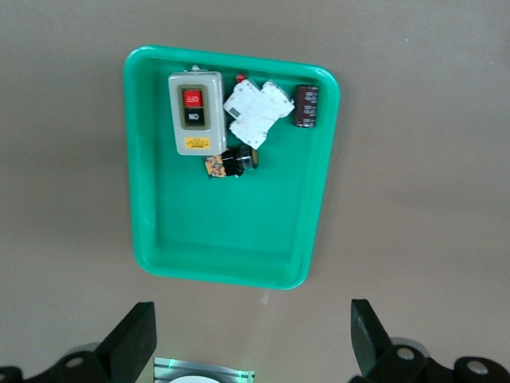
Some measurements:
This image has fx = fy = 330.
Say whether I should move up or down, in my camera's view, to point at the grey switch box at (195, 112). Answer: Up
Robot self-check: advance 500 mm in gripper direction; still short of the grey switch box at (195, 112)? Yes or no? Answer: No
Relative to my gripper, is the grey switch box at (195, 112) on the left or the right? Answer: Left
